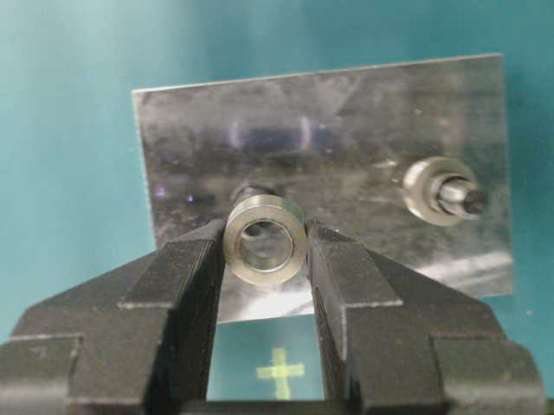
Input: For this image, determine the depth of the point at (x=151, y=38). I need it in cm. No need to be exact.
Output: Depth: 25 cm.
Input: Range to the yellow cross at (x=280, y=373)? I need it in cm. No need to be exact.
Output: Roughly 27 cm from the viewpoint.
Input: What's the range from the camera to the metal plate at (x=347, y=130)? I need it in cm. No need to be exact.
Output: The depth is 23 cm.
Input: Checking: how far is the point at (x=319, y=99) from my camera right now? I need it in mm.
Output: Its depth is about 225 mm.
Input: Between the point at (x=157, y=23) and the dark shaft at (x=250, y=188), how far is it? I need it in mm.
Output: ~88 mm
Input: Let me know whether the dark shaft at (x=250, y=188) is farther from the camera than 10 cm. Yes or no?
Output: Yes.
